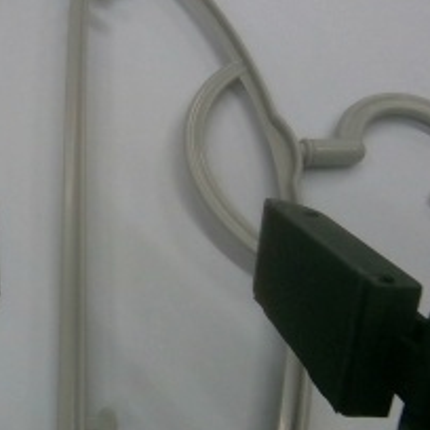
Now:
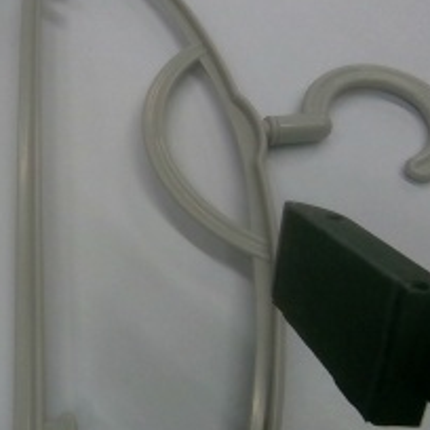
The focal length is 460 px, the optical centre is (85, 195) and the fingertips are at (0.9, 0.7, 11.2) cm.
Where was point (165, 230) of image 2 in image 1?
[202, 243]
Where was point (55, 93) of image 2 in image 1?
[99, 101]
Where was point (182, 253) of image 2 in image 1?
[217, 266]
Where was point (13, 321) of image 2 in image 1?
[56, 322]
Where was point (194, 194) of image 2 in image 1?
[231, 210]
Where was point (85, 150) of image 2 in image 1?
[127, 160]
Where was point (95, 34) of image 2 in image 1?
[138, 45]
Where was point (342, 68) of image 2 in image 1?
[377, 95]
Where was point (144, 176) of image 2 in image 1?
[183, 189]
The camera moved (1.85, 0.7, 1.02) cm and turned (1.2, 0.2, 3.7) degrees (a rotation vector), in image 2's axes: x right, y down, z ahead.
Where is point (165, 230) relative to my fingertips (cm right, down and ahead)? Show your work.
Same point in image 1: (202, 243)
Lens distortion: small
Corrected for the turn = (202, 243) rotated by (-1.2, -0.2, -3.7) degrees = (204, 245)
Shift in x = 204 - 165 = 39 px
Pixels from centre = 204 - 85 = 119 px
Depth = (focal length * move right - pixels from centre * move ahead) / shift = (460 * 1.85 - 119 * 1.02) / 39 = (851 - 121.38) / 39 = 729.62 / 39 = 18.7 cm
Right of the camera = (x - centre x) * depth / focal length = (165 - 85) * 18.7 / 460 = 3.3 cm
Down from the camera = (y - centre y) * depth / focal length = (230 - 195) * 18.7 / 460 = 1.4 cm
From the fingertips = (right, down, depth) - fingertips = (3.3, 1.4, 18.7) - (0.9, 0.7, 11.2) = (2.4, 0.7, 7.5) cm
Between the fingers? no
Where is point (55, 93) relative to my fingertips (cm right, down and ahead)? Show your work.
Same point in image 1: (99, 101)
Lens distortion: small
Corrected for the turn = (99, 101) rotated by (-1.2, -0.2, -3.7) degrees = (92, 110)
Shift in x = 92 - 55 = 37 px
Pixels from centre = 92 - 85 = 7 px
Depth = (focal length * move right - pixels from centre * move ahead) / shift = (460 * 1.85 - 7 * 1.02) / 37 = (851 - 7.14) / 37 = 843.86 / 37 = 22.8 cm
Right of the camera = (x - centre x) * depth / focal length = (55 - 85) * 22.8 / 460 = -1.5 cm
Down from the camera = (y - centre y) * depth / focal length = (93 - 195) * 22.8 / 460 = -5.1 cm
From the fingertips = (right, down, depth) - fingertips = (-1.5, -5.1, 22.8) - (0.9, 0.7, 11.2) = (-2.4, -5.8, 11.6) cm
Between the fingers? no
